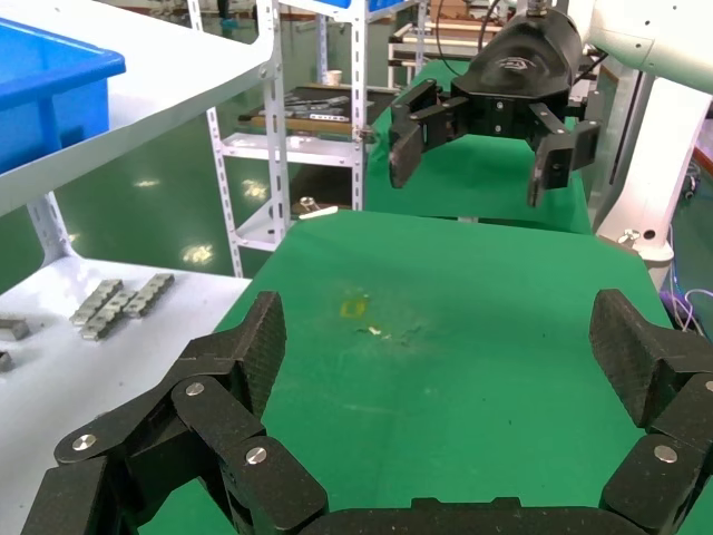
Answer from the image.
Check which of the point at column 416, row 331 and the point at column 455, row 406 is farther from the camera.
The point at column 416, row 331 sits farther back.

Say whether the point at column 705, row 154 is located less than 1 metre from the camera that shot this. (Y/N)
N.

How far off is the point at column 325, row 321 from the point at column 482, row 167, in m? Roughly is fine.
Around 0.9 metres.

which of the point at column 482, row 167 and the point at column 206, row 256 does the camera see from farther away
The point at column 206, row 256 is the more distant one.

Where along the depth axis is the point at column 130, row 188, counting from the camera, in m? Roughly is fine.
Looks like 2.8 metres.

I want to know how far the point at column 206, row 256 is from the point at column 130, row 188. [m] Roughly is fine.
Roughly 0.9 metres.

